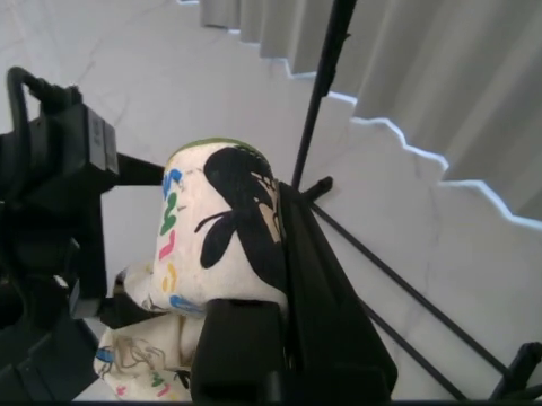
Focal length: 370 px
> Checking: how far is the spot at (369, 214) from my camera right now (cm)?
Its depth is about 123.5cm.
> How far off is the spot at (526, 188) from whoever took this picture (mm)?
It's roughly 1212mm from the lens.
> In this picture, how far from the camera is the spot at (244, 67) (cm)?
It's roughly 164.2cm from the lens.
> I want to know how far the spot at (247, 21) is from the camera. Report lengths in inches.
It's roughly 66.1in from the lens.
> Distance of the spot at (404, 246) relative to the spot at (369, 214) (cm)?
roughly 14.7cm
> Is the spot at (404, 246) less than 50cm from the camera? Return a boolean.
False
